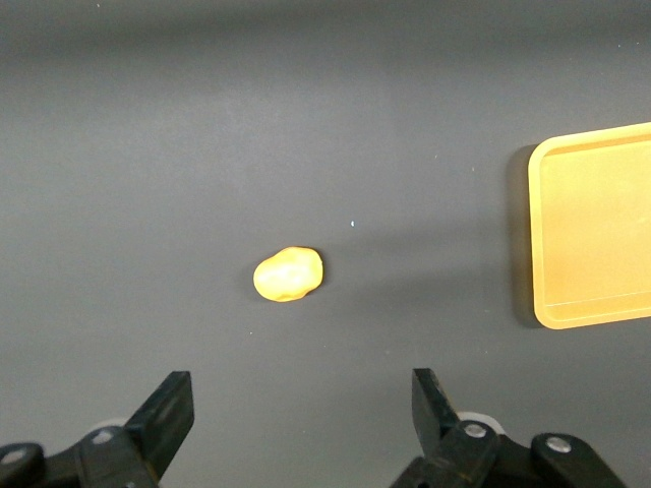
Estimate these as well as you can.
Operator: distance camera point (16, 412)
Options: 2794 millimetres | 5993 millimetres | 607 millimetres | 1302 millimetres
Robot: 607 millimetres
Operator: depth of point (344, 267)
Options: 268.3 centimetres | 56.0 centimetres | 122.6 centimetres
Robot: 56.0 centimetres
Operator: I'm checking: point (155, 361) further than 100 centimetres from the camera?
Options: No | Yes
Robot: No
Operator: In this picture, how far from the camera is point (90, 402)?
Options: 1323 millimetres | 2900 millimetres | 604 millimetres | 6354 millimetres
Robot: 604 millimetres
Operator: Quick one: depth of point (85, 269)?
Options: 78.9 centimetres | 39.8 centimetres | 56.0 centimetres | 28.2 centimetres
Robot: 56.0 centimetres
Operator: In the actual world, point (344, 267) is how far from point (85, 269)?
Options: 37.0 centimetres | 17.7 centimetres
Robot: 37.0 centimetres
